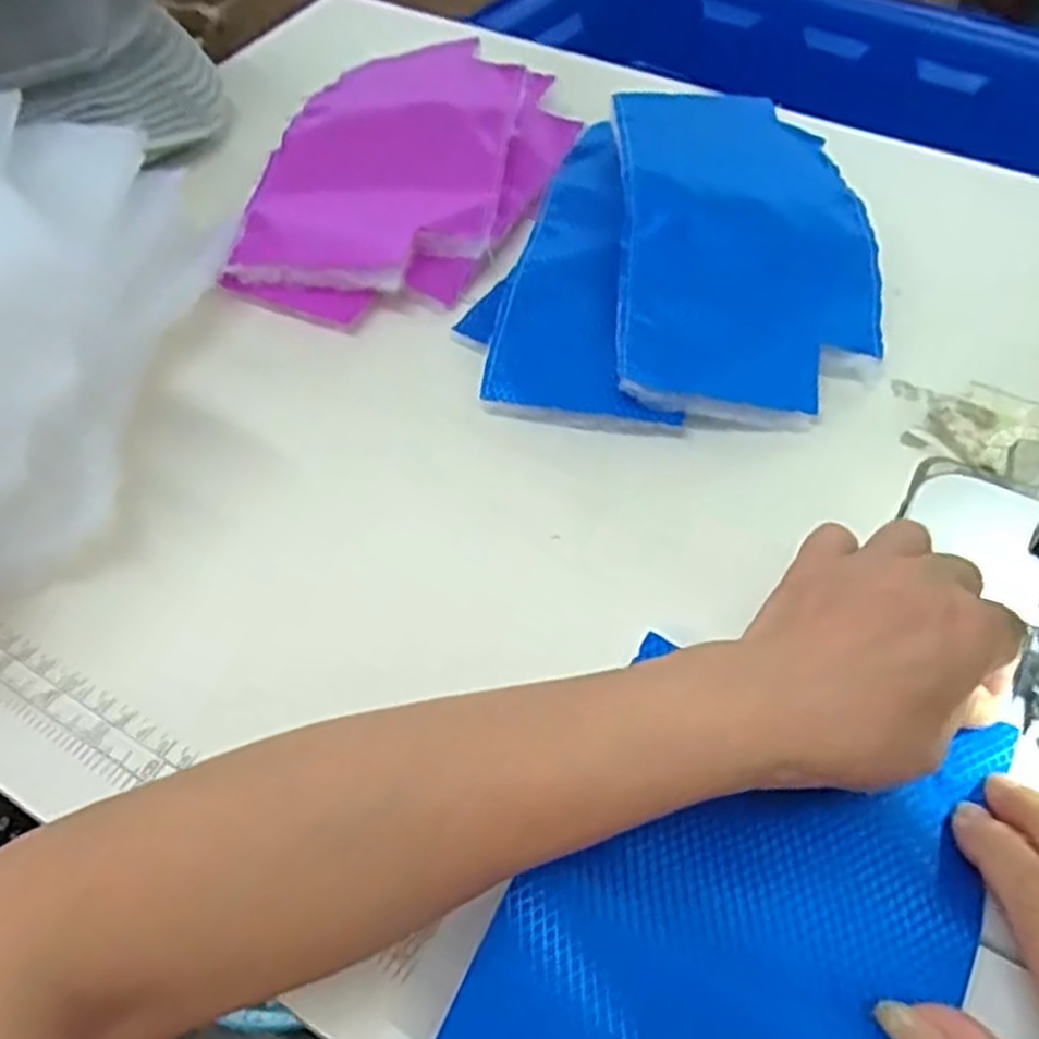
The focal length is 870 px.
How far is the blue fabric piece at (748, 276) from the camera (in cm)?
43.1
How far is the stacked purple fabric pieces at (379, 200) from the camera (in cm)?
47.4
